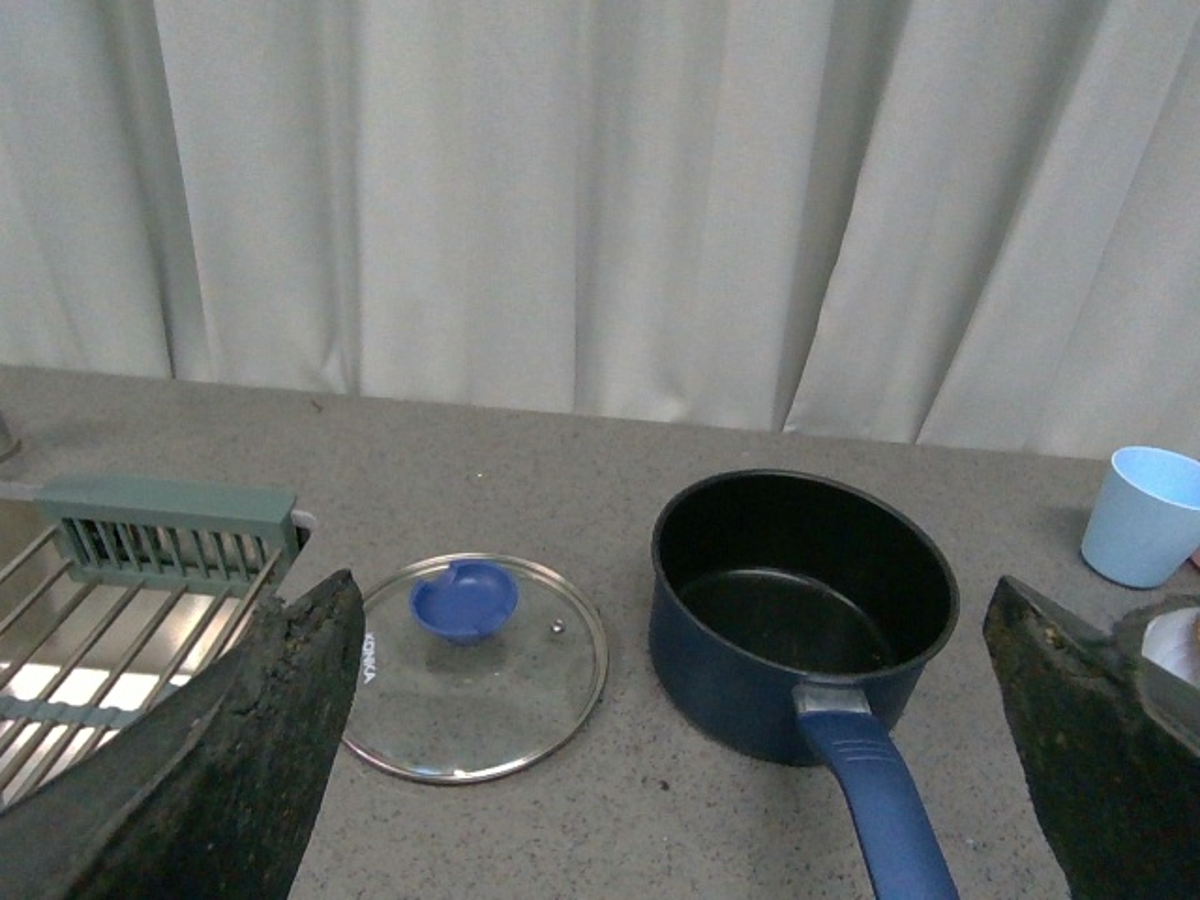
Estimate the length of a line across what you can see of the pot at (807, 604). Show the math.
Real size ≈ 13.3 cm
Edges: (664, 685), (914, 685)
Size in pixels = 914 − 664 = 250 px
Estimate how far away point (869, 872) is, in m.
0.269
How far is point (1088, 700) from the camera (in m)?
0.079
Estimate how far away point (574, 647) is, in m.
0.470
